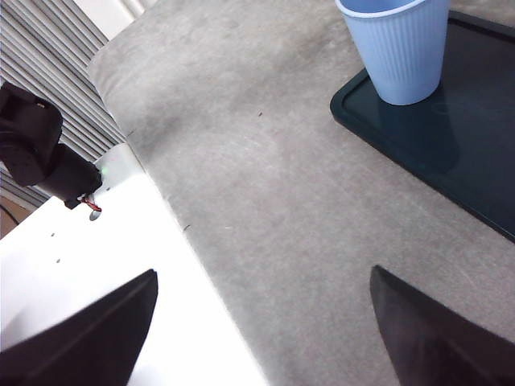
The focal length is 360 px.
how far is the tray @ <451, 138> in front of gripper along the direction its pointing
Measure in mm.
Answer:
195 mm or so.
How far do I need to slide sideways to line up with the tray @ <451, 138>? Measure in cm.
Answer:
Around 15.6 cm right.
